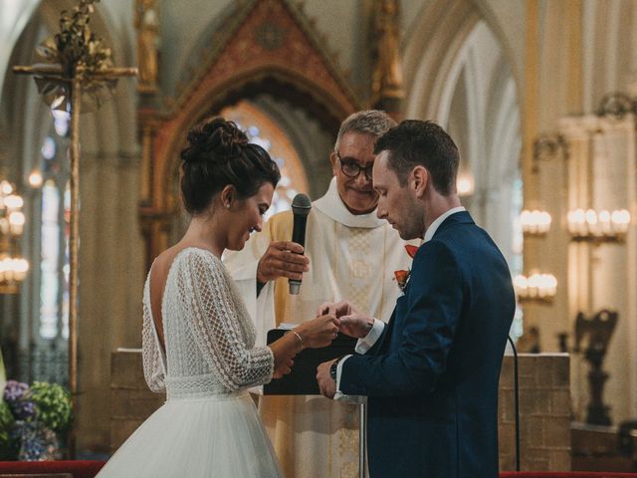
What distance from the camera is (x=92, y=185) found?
1692 cm

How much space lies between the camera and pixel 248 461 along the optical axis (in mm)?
3467

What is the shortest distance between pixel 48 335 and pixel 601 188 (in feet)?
36.7

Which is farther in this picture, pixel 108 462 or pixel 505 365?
pixel 505 365

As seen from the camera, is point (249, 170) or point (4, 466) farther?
point (4, 466)

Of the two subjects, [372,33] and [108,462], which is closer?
[108,462]

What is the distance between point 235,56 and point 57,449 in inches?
378

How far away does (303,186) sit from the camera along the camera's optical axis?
2317 centimetres

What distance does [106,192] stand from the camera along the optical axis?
16938 millimetres

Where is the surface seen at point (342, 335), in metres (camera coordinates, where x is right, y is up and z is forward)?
(0.09, -0.34, 4.11)

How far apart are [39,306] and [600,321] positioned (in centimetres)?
1130

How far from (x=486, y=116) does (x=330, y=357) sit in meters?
19.4

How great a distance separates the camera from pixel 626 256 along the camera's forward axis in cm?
1510

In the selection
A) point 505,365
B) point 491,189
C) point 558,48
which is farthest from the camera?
point 491,189

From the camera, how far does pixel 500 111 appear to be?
23.1m

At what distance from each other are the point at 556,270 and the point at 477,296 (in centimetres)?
1259

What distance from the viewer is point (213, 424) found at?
3.48 meters

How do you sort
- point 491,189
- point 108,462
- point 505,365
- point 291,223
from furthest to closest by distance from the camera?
point 491,189
point 505,365
point 291,223
point 108,462

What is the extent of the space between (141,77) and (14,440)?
8964mm

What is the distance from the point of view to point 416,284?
325 centimetres

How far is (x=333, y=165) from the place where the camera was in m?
4.64

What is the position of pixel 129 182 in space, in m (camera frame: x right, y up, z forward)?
(-2.78, 0.83, 16.91)

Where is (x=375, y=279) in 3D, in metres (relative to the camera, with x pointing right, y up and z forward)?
(0.24, -0.17, 4.81)
